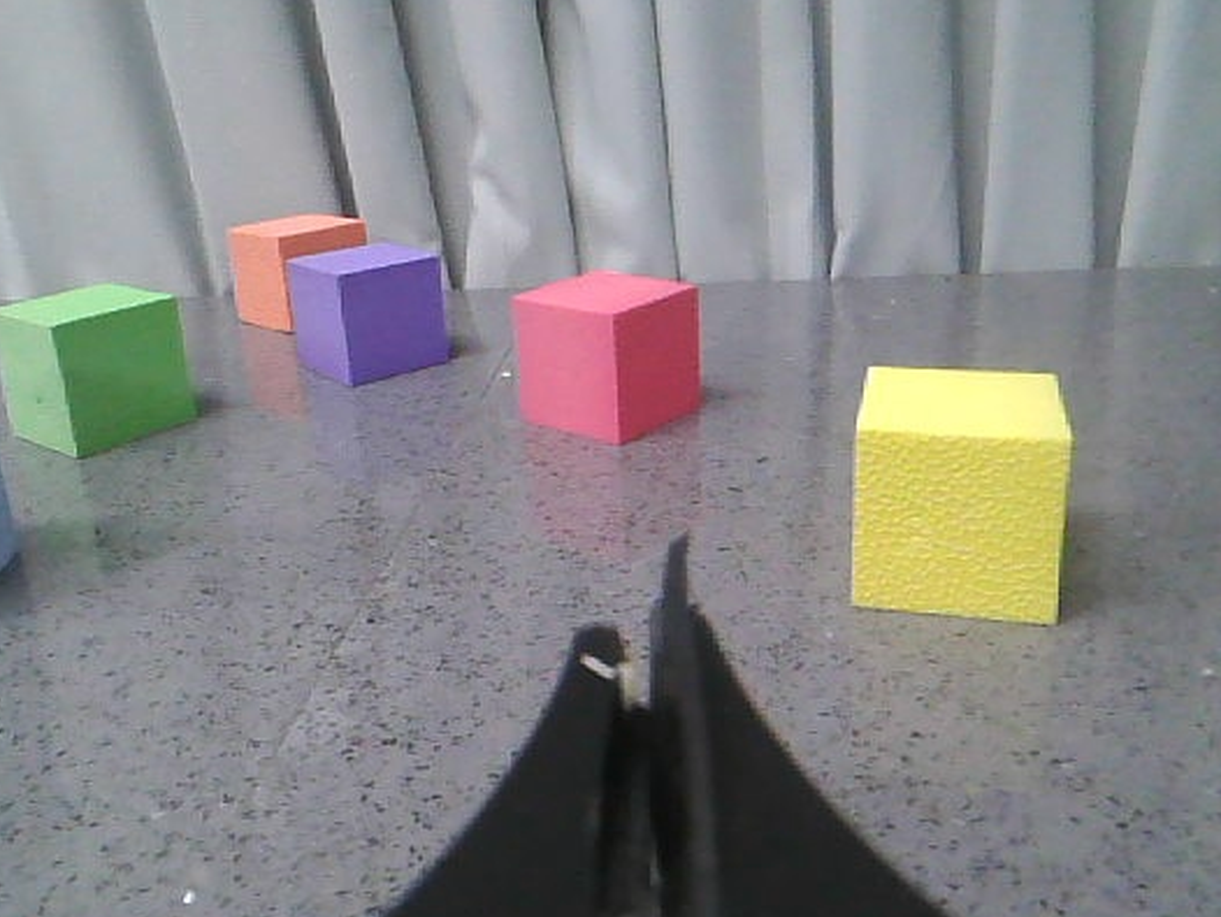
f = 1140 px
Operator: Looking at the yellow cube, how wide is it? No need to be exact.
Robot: 6 centimeters
